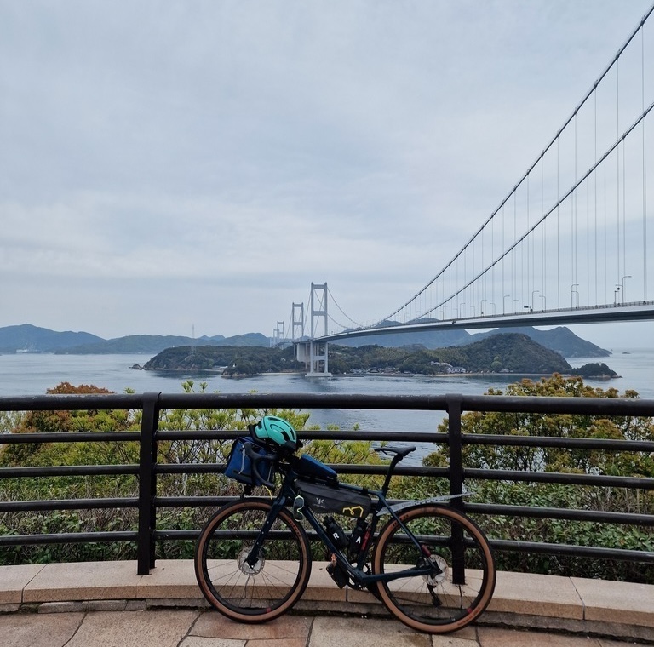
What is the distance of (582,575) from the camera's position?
283 cm

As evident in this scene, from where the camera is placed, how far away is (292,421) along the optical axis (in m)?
5.04

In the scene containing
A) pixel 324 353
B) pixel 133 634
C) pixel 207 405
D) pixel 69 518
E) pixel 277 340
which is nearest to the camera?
pixel 133 634

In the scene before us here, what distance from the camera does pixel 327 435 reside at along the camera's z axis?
2639 millimetres

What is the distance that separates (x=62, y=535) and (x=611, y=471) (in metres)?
3.89

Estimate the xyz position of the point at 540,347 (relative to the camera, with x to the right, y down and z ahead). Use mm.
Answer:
(8974, 1021, 22141)

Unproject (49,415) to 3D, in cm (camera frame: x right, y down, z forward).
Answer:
(-448, 148, 850)

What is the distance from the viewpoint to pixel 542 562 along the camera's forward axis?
2.86 m

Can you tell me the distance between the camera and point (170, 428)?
480 centimetres

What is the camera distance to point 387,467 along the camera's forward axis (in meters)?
2.53

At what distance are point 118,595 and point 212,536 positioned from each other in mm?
555

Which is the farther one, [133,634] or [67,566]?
[67,566]

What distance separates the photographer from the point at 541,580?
2576 millimetres

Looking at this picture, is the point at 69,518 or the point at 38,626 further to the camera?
the point at 69,518

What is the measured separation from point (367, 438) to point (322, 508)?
422mm

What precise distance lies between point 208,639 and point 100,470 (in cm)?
95

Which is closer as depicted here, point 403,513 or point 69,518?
point 403,513

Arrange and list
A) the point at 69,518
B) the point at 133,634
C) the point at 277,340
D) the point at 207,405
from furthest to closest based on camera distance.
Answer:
the point at 277,340, the point at 69,518, the point at 207,405, the point at 133,634

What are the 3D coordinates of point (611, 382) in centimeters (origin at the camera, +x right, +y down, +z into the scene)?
(992, 206, 1833)

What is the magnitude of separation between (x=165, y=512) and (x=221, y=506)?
3.42ft

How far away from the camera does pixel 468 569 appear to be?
260cm

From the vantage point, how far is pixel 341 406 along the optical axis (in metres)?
2.63

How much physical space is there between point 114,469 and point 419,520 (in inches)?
65.9
